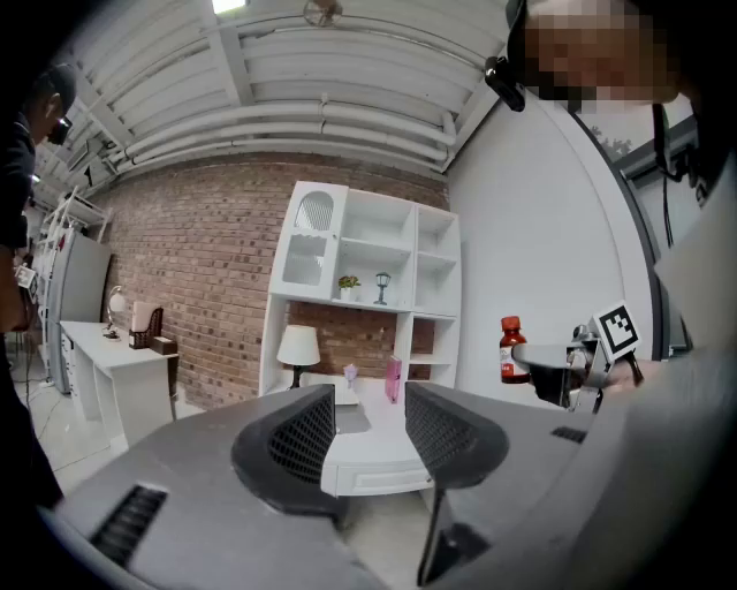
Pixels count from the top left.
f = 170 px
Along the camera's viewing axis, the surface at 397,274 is 111.2 cm out.
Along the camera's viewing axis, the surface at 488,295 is 92.6 cm out.
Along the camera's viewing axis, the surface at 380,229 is 116.2 cm out.
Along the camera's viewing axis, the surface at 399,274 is 108.5 cm out.
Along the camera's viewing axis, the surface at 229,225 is 105.4 cm out.
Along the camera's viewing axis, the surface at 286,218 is 81.2 cm out.
